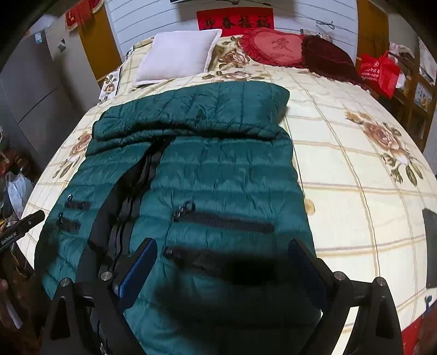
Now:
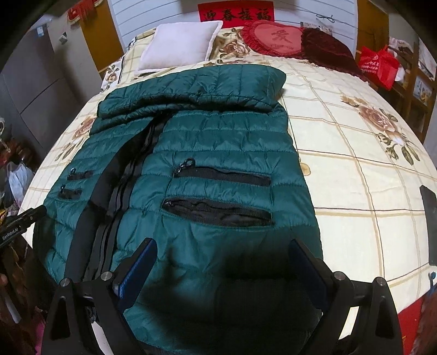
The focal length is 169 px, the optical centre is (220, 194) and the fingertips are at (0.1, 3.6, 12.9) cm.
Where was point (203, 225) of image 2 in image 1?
[205, 278]
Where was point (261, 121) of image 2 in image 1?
[265, 153]
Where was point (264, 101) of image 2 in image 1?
[268, 129]
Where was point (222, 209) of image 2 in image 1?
[224, 260]
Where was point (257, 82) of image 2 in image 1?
[261, 106]
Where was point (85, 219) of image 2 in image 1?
[87, 259]
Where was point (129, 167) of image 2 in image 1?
[126, 203]
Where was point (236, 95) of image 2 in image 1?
[237, 122]
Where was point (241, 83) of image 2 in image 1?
[242, 107]
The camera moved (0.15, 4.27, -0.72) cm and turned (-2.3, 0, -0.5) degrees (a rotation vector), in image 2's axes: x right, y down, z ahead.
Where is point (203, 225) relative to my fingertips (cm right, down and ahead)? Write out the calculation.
In image 1: (205, 278)
Lens distortion: too large to triangulate
Depth ≈ 14.9 cm
Right of the camera = (x - centre x) · depth / focal length = (203 - 220) · 14.9 / 169 = -1.5 cm
Down from the camera = (y - centre y) · depth / focal length = (225 - 194) · 14.9 / 169 = 2.7 cm
Offset = (right, down, depth) - fingertips = (-1.5, 2.7, 14.9) - (0.1, 3.6, 12.9) = (-1.6, -0.9, 2.0) cm
Between the fingers? no
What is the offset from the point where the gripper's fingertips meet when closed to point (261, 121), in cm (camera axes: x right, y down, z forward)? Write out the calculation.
In image 1: (265, 153)
Lens distortion: too large to triangulate
Depth ≈ 23.3 cm
Right of the camera ≈ 6.3 cm
Down from the camera ≈ -10.9 cm
Offset = (right, down, depth) - fingertips = (6.3, -10.9, 23.3) - (0.1, 3.6, 12.9) = (6.2, -14.5, 10.4) cm
Between the fingers? no
